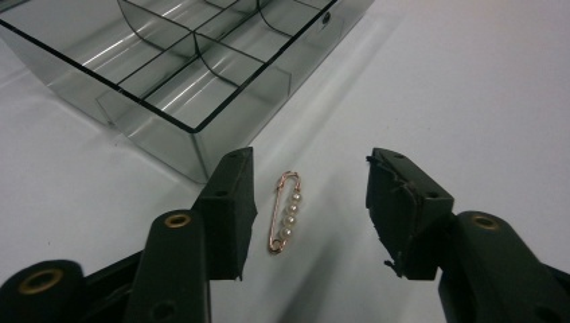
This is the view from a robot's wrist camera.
Q1. Out of the box @ <195, 61> and the point at <522, 20>, which one is the farther away? Tell me briefly.
A1. The point at <522, 20> lies farther out.

Q2. Say the depth of the point at <20, 80>. No need to be exact. Tell me briefly.
A2. Its depth is about 16 cm.

Q3. Compare the point at <178, 82> with the point at <100, 189>: which one is closer to the camera? Tell me briefly.
A3. Should be the point at <100, 189>.

Q4. Between the point at <270, 291> and the point at <143, 167>, which is nearer the lens? Tell me briefly.
A4. The point at <270, 291> is closer to the camera.

